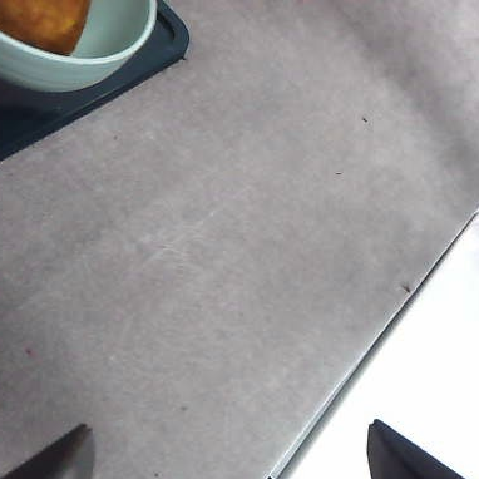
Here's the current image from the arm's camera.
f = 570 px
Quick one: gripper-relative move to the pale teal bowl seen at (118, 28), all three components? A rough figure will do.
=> left 7cm, up 11cm and forward 28cm
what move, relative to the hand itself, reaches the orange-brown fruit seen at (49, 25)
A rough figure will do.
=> left 11cm, up 11cm and forward 26cm
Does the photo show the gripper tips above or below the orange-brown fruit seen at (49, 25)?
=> below
